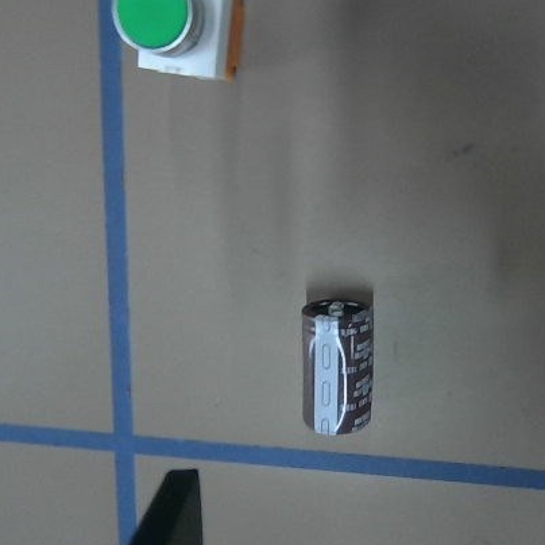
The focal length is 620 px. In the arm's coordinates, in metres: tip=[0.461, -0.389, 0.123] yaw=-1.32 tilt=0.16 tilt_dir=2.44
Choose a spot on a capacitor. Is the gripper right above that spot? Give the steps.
Capacitor: at (335, 325)
Spot straight below the gripper: (392, 334)
Offset right in the image ≈ -0.022 m
Offset up in the image ≈ 0.013 m
Image right, in the arm's axes = (cos(yaw), sin(yaw)) = (cos(-1.32), sin(-1.32)) = (0.248, -0.969)
Image up, in the arm's axes = (-sin(yaw), cos(yaw)) = (0.969, 0.248)
Move = offset right × image right + offset up × image up = -0.022 × (0.248, -0.969) + 0.013 × (0.969, 0.248) = (0.007, 0.025) m
Target = tip + move = (0.461, -0.389) + (0.007, 0.025) = (0.468, -0.364) m
Length of the move = √(0.007² + 0.025²) = 0.026 m
Lined up (within 0.02 m)? 0.026 ≥ 0.02, so no
